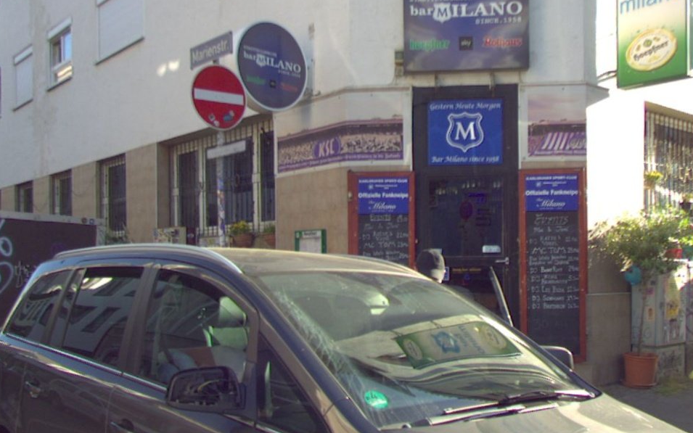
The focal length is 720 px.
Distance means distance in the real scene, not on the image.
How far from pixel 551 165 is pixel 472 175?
2.81 feet

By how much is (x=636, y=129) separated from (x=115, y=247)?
22.7ft

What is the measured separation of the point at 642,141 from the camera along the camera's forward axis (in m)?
8.78

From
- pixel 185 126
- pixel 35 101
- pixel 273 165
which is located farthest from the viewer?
pixel 35 101

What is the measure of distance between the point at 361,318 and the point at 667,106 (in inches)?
286

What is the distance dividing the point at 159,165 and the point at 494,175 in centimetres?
600

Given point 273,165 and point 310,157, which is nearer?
point 310,157

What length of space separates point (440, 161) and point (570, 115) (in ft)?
4.84

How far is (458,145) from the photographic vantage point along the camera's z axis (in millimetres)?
8067

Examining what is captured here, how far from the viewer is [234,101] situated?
6.97 meters

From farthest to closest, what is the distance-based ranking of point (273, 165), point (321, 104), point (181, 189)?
point (181, 189)
point (273, 165)
point (321, 104)

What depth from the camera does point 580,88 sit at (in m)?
7.95

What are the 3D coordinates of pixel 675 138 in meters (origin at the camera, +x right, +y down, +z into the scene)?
(4.54, -1.03, 10.07)

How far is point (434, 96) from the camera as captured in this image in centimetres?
812

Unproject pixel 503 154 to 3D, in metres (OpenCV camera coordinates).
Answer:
(1.74, -0.66, 8.05)

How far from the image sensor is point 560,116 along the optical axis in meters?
7.97

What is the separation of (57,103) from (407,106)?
9810 mm

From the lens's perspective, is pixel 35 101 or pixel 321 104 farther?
pixel 35 101

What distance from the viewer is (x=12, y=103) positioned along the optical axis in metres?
17.6

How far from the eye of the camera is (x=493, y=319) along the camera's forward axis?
3289 millimetres

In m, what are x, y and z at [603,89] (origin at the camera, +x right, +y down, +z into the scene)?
(2.84, -1.35, 8.13)

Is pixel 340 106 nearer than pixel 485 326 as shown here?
No

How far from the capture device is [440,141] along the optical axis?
8.09 meters
